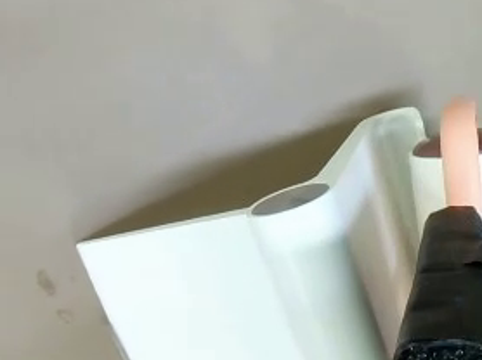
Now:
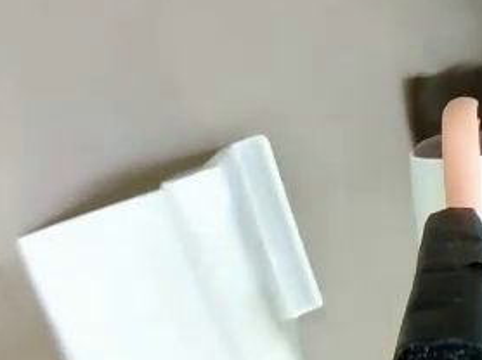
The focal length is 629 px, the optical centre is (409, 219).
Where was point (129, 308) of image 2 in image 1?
[208, 343]
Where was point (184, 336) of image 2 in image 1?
out of view
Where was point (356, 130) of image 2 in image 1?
out of view
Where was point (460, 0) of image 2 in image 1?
out of view
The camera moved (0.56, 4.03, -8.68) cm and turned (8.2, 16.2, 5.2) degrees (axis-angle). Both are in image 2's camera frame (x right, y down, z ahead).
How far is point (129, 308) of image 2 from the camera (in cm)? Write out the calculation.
Match in image 1: (208, 343)
Lens distortion: too large to triangulate
Estimated depth ≈ 26.2 cm
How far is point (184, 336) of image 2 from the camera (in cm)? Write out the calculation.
Match in image 1: out of view, so can't triangulate
Estimated depth ≈ 26.5 cm
